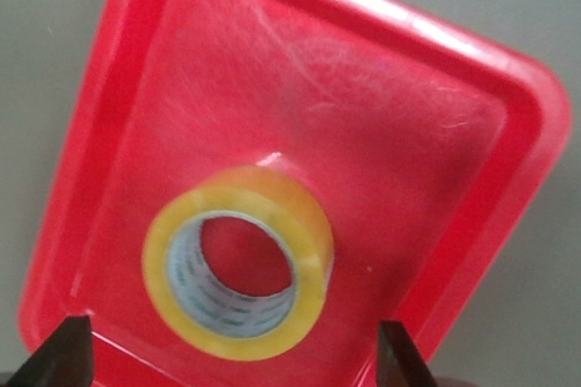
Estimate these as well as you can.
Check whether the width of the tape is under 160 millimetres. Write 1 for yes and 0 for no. 1
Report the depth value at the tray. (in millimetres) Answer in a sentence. The tray appears at a camera distance of 291 millimetres.
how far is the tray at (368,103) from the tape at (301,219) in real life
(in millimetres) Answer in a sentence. The vector from the tape to the tray has a length of 82 millimetres.
